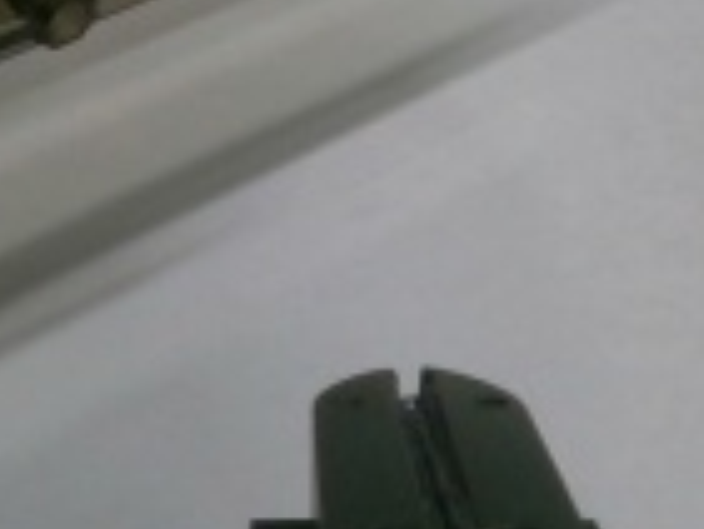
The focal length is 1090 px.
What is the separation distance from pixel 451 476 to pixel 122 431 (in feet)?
0.26

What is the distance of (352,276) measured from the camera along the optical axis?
178 mm

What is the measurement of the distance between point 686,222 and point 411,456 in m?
0.12

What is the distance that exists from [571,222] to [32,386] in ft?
0.31

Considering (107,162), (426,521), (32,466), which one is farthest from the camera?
(107,162)

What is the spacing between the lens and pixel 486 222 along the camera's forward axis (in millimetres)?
189

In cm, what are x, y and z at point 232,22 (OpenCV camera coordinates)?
(-2.3, -4.5, 20.9)

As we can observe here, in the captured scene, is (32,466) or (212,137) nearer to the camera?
(32,466)

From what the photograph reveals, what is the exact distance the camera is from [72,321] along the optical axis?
0.543 feet

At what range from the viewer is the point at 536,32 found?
0.718 ft

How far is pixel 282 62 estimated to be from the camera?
205 millimetres

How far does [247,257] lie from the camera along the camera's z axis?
0.18 metres

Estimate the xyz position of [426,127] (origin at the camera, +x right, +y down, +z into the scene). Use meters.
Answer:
(0.013, -0.024, 0.200)

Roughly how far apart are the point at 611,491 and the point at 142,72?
0.357ft

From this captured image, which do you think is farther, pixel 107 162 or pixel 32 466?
pixel 107 162

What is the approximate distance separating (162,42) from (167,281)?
0.174 ft

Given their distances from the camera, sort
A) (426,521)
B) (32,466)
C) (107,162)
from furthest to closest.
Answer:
(107,162), (32,466), (426,521)

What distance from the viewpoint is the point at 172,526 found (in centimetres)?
14.8

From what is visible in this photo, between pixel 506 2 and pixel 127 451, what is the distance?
12.1 cm

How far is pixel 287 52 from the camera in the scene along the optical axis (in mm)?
206

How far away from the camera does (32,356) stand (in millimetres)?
161

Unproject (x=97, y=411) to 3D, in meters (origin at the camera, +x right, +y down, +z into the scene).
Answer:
(-0.038, 0.022, 0.157)
